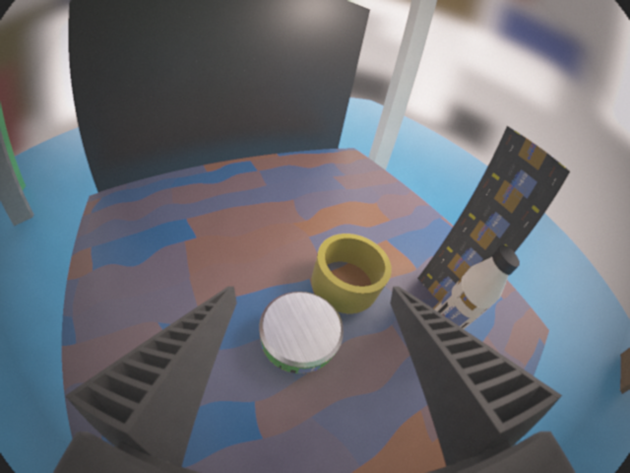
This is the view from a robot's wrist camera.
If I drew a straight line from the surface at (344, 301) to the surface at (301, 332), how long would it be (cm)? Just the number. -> 6.6
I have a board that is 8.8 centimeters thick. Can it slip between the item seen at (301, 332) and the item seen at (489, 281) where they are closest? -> Yes.
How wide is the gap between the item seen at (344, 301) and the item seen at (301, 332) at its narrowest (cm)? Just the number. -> 1.2
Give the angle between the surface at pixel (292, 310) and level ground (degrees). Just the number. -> 0
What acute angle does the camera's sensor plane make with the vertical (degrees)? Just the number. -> 43
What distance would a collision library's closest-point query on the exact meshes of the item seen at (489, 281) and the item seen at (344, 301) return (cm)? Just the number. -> 7.5
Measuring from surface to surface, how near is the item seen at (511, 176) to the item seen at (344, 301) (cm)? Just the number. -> 7.2
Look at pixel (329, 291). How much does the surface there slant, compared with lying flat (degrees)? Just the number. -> 90
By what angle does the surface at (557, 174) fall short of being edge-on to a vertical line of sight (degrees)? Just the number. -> 0
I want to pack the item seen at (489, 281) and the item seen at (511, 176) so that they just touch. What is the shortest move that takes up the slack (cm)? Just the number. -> 0.8
